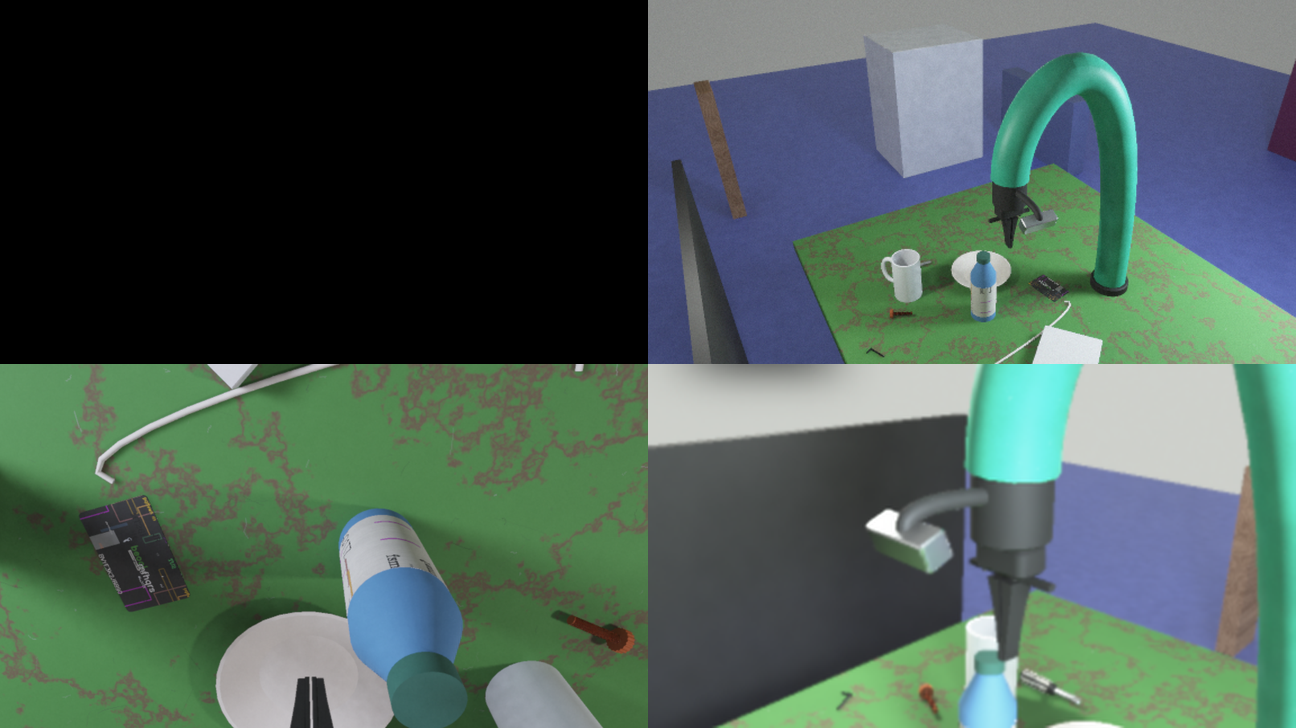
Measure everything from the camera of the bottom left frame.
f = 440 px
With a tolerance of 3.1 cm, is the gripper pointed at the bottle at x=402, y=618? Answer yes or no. No.
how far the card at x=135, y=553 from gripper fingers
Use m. About 0.234 m straight-line.
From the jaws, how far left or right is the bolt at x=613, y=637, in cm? For the bolt at x=613, y=637: 23.5 cm right.
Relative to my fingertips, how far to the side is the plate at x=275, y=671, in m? 0.027 m left to line up with the plate at x=275, y=671.
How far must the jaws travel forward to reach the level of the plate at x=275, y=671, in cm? I'd say 18.9 cm.
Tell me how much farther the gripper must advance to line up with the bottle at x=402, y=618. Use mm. 57 mm more.
